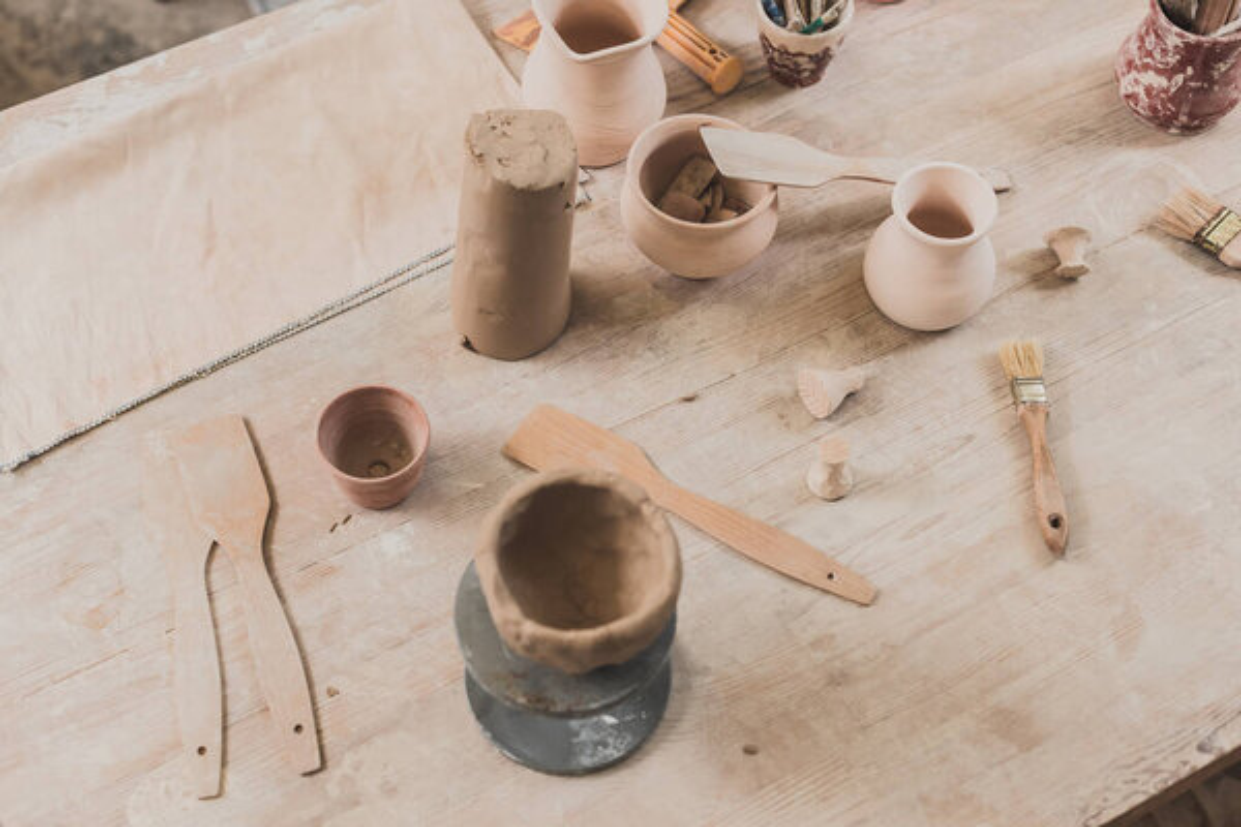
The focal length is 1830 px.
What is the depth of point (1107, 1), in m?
1.640
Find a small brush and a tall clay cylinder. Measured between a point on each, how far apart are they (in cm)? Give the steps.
Small brush: at (1037, 431), depth: about 137.9 cm
Tall clay cylinder: at (516, 232), depth: about 132.1 cm
Offset in the image plane: about 41.6 cm
Depth offset = 137.9 - 132.1 = 5.8 cm
Distance = sqrt(offset in the image plane^2 + depth offset^2) = sqrt(41.6^2 + 5.8^2) = 42.0 cm
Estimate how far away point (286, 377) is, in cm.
141.7
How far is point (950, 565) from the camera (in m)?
1.338
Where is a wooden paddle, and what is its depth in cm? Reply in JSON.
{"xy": [704, 513], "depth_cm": 135.0}
